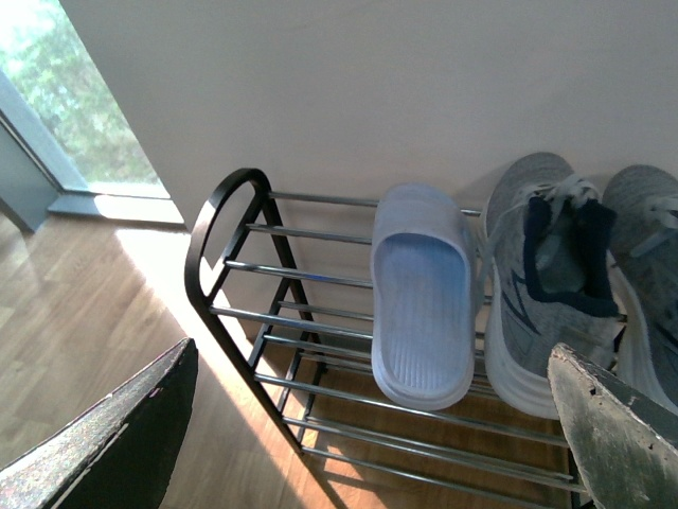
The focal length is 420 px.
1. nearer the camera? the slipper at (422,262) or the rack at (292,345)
The slipper
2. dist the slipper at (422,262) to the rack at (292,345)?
~27.0 cm
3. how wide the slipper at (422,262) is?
~8.5 cm
